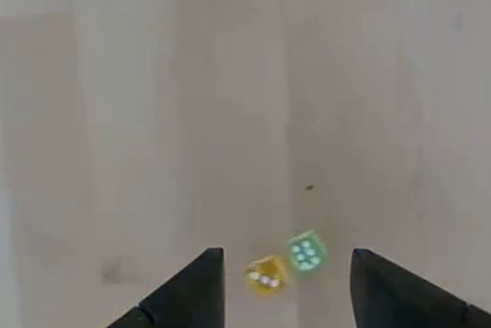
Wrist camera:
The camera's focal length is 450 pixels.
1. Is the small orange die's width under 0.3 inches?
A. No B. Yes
A. No
